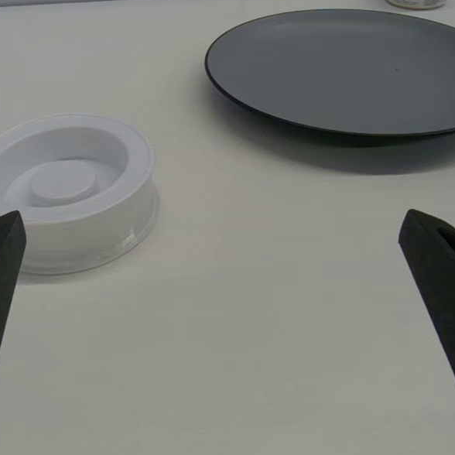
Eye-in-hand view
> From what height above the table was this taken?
178 mm
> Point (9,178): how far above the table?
19 mm
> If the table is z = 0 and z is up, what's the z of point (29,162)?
19 mm
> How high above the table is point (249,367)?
0 mm
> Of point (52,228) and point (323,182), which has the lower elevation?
point (323,182)
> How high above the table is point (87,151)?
20 mm
